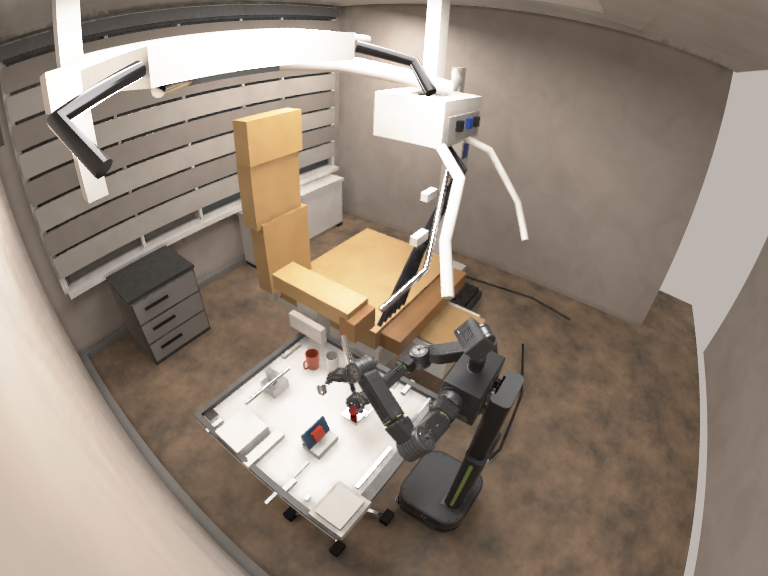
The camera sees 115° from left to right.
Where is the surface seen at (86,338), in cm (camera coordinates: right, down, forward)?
(-292.6, 49.7, 293.3)

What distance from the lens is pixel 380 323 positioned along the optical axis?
2.003m

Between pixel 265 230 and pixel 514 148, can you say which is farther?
pixel 514 148

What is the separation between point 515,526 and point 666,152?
3465mm

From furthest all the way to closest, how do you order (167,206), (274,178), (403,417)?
1. (167,206)
2. (274,178)
3. (403,417)

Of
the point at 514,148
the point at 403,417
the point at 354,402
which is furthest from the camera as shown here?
the point at 514,148

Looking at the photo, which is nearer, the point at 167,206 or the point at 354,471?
the point at 354,471

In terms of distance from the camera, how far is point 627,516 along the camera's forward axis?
6.645 ft

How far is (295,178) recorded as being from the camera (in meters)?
2.374

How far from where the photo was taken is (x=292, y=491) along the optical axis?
4.755 ft

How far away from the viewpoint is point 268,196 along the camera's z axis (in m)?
2.242

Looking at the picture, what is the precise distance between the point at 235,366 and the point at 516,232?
3.310 m

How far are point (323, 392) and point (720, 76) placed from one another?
4.124 metres

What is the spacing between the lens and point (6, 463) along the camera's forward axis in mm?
127

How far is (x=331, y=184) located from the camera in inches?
186.47

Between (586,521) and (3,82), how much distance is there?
17.049ft

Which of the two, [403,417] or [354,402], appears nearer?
[403,417]

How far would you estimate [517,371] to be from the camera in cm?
321.7

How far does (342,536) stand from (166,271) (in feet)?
8.631

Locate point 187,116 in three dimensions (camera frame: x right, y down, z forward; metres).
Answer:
(-1.835, -1.602, 2.988)

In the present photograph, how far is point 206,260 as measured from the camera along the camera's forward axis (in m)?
3.978

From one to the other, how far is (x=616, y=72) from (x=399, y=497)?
155.69 inches

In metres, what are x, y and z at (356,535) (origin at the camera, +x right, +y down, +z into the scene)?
(-0.172, 1.546, 2.033)
